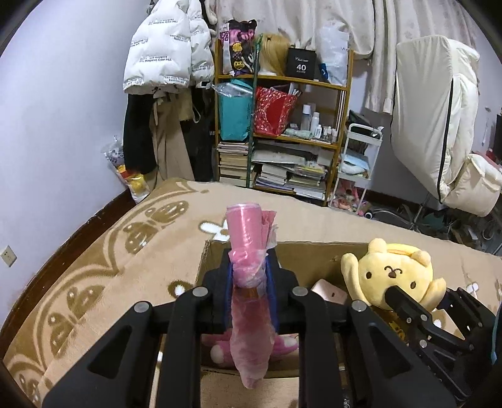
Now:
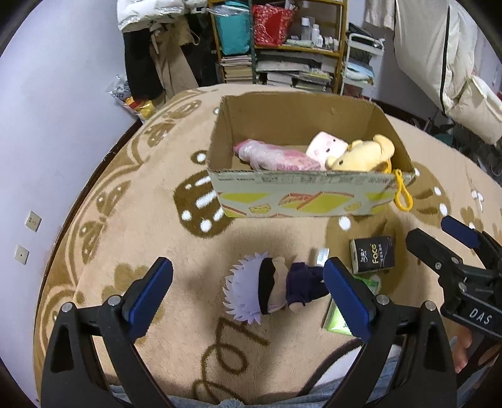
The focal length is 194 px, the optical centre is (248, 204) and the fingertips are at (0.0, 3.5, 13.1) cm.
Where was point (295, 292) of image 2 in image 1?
out of view
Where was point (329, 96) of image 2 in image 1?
[332, 245]
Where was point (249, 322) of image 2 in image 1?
out of view
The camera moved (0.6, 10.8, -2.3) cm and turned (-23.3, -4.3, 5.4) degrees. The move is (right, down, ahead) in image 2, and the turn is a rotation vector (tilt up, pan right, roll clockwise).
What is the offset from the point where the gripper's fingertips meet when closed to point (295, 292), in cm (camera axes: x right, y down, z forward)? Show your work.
Match in image 1: out of view, so can't triangulate
Depth ≈ 17.3 cm
Right of the camera ≈ 4.7 cm
Down from the camera ≈ 8.6 cm
From the fingertips = (right, down, depth) - fingertips = (4.7, 8.6, 17.3) - (0.0, 3.5, 13.1) = (4.7, 5.1, 4.2) cm
Is that point where the fingertips would close? no
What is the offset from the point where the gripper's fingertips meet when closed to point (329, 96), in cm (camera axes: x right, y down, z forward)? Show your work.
Match in image 1: (332, 245)
Lens distortion: too large to triangulate
Depth ≈ 23.4 cm
Right of the camera ≈ 12.0 cm
Down from the camera ≈ -15.8 cm
From the fingertips = (right, down, depth) - fingertips = (12.0, -15.8, 23.4) - (0.0, 3.5, 13.1) = (12.0, -19.3, 10.3) cm
Is that point where the fingertips would close? no
